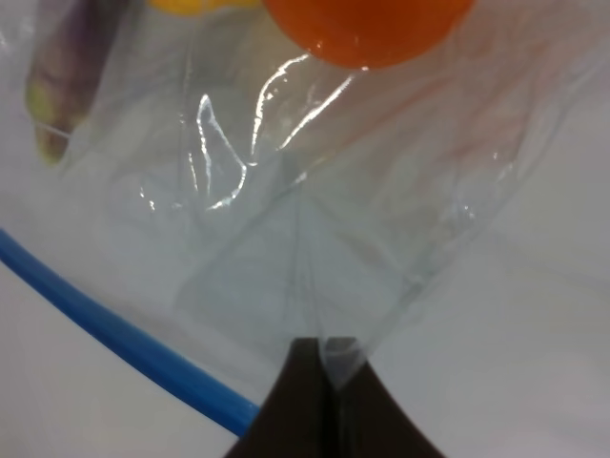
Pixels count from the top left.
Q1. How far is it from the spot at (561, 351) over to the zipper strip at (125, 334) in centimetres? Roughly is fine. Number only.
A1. 20

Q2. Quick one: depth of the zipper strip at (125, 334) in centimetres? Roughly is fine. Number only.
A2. 29

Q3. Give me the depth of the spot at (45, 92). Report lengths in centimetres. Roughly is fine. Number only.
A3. 33

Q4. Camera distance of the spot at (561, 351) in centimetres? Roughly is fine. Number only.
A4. 18

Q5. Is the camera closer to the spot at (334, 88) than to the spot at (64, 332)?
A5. yes

